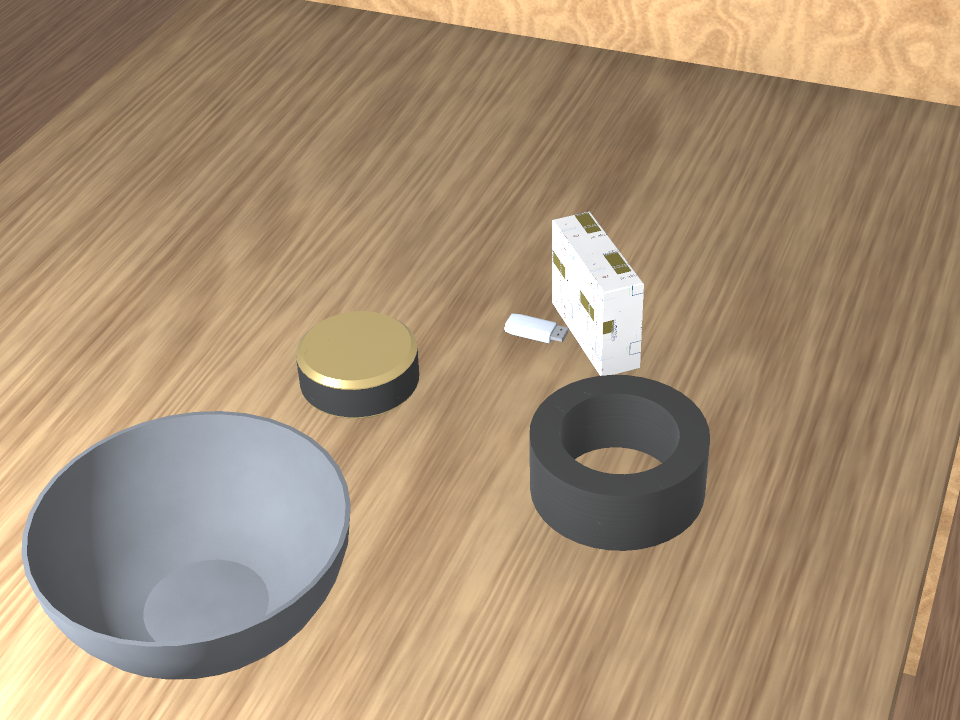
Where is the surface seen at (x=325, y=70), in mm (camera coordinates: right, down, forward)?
(-146, -274, 1444)

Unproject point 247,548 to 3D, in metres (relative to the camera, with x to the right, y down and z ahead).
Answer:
(-0.146, 0.118, 0.958)

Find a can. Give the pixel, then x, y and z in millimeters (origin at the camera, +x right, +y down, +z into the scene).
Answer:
(358, 364), at (-84, 3, 1051)

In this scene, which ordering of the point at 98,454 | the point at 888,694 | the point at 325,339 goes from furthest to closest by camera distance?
the point at 325,339
the point at 98,454
the point at 888,694

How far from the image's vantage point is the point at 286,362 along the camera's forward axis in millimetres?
1110

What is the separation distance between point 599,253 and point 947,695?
0.98 m

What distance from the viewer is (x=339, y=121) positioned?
1371 mm

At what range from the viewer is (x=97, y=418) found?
1.07m

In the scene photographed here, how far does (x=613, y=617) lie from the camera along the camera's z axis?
3.003 feet

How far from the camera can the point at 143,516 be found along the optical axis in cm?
95.6

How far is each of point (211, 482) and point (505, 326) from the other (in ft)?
0.87

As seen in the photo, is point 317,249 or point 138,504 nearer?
point 138,504

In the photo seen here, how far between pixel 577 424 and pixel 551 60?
1.801 ft

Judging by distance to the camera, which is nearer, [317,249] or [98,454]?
[98,454]

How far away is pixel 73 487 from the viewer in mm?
923

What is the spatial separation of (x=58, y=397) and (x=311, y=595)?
339mm

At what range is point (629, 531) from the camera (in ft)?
3.10

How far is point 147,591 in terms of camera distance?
0.94 m

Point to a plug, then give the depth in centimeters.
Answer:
(535, 328), 111.7 centimeters
